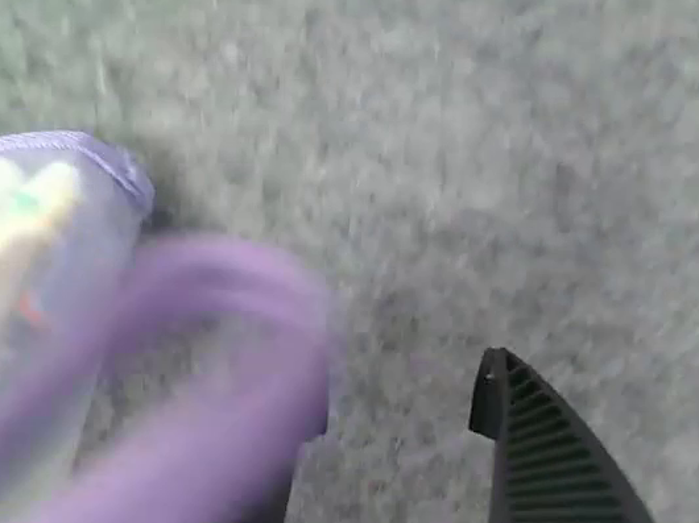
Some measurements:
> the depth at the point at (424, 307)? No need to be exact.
18 cm
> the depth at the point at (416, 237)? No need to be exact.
18 cm
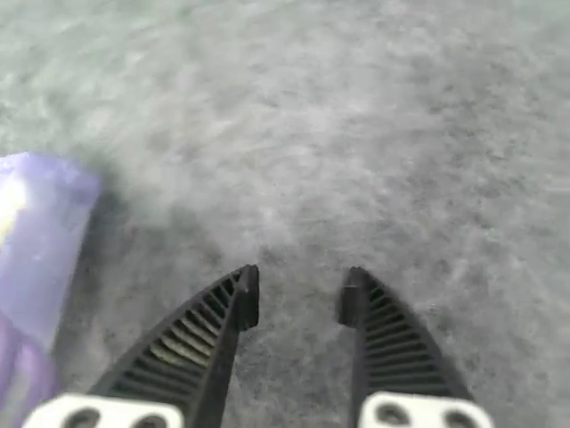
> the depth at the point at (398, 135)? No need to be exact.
15 cm
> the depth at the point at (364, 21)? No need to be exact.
16 cm
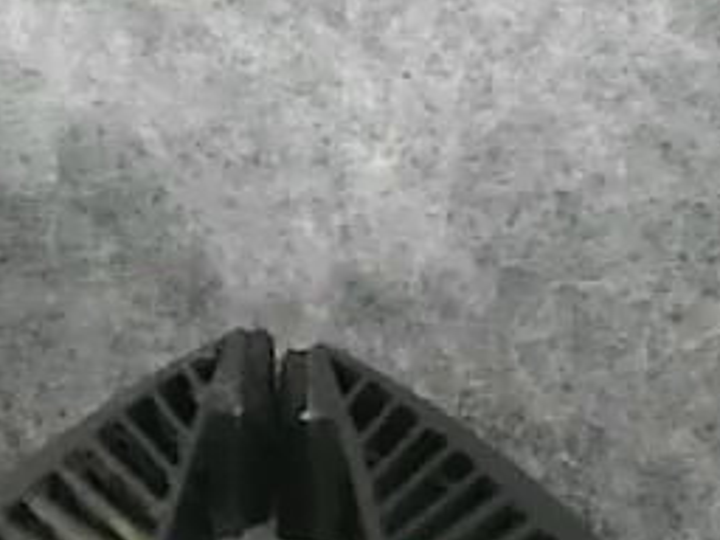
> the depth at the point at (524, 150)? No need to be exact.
14 cm
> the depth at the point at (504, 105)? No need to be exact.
14 cm
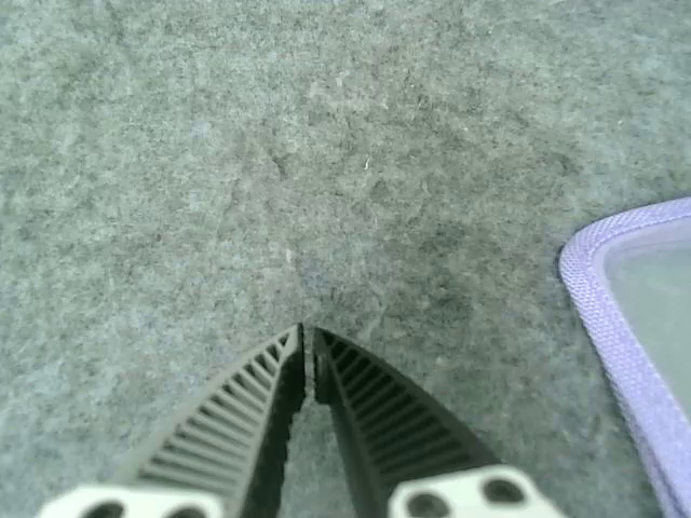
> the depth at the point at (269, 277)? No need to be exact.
15 cm
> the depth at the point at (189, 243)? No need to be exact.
15 cm
